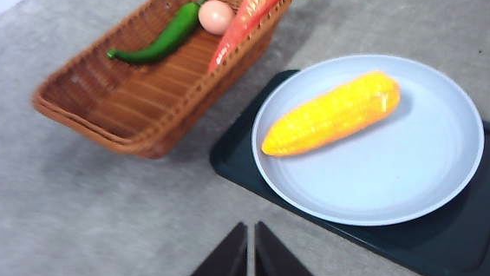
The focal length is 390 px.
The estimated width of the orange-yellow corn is 44 millimetres.
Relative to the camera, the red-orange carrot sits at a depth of 453 millimetres.
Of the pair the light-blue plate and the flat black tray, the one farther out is the light-blue plate.
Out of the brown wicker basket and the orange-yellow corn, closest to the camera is the orange-yellow corn.
